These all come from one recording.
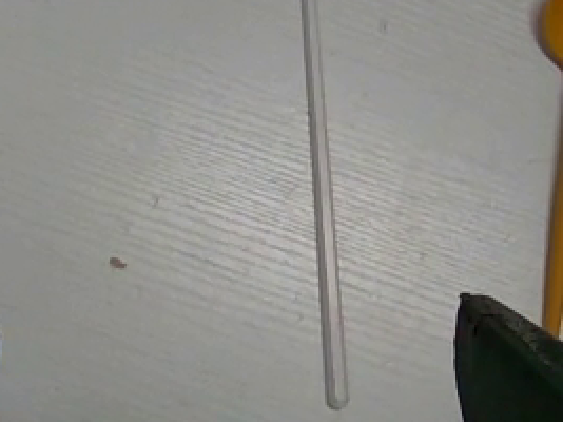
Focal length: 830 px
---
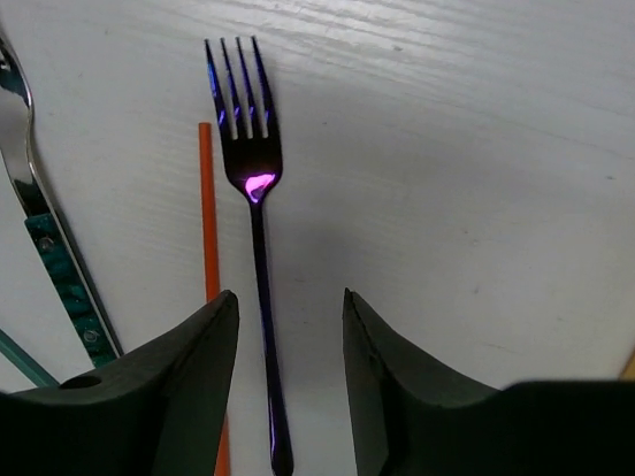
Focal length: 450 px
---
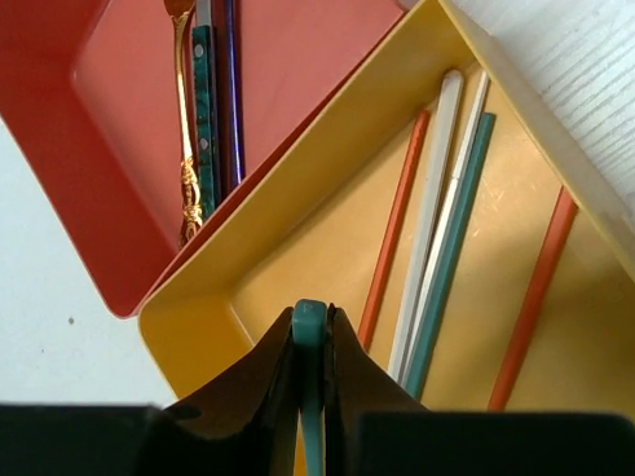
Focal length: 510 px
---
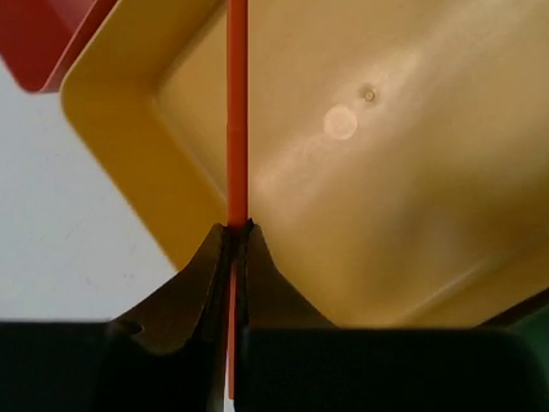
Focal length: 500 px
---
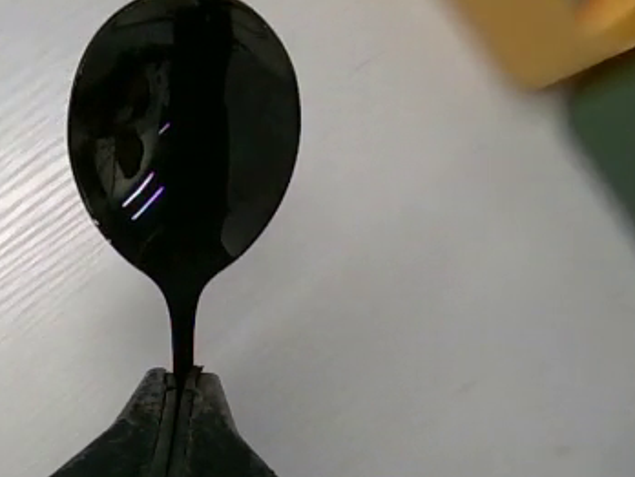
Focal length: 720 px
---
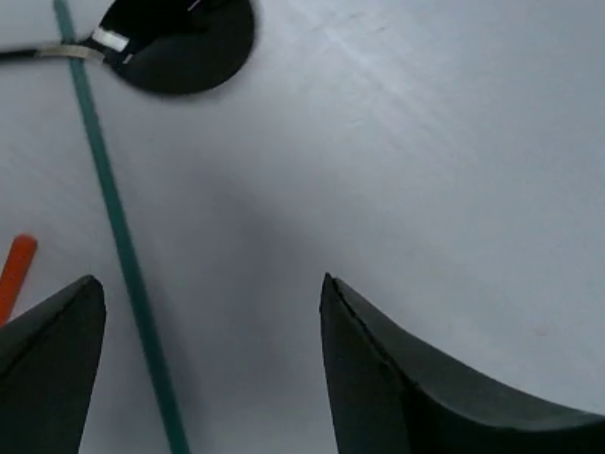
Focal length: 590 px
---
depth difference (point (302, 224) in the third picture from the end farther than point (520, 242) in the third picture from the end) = 4.5cm
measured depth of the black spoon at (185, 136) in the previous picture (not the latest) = 12.0cm
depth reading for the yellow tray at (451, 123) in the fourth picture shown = 20.5cm
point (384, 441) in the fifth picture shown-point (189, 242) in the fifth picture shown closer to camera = point (189, 242) in the fifth picture shown
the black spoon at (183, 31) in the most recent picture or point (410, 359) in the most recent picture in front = point (410, 359) in the most recent picture
